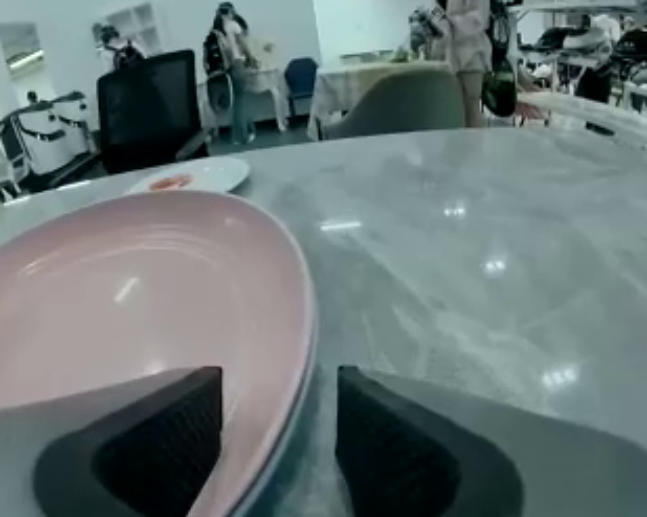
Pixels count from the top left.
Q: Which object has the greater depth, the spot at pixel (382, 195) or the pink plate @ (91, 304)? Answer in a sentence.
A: Out of the spot at pixel (382, 195) and the pink plate @ (91, 304), the one further from the camera is the spot at pixel (382, 195).
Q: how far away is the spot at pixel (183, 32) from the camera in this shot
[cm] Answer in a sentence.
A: The spot at pixel (183, 32) appears at a camera distance of 284.4 cm.
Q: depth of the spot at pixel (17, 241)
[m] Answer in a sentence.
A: The camera is separated from the spot at pixel (17, 241) by 0.137 m.
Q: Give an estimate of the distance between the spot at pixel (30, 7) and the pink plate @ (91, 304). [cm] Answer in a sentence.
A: The distance from the spot at pixel (30, 7) to the pink plate @ (91, 304) is 532.7 cm.
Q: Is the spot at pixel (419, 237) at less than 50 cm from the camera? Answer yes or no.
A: yes
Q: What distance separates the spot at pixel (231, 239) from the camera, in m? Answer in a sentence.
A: Seen from the camera, the spot at pixel (231, 239) lies at a depth of 0.151 m.
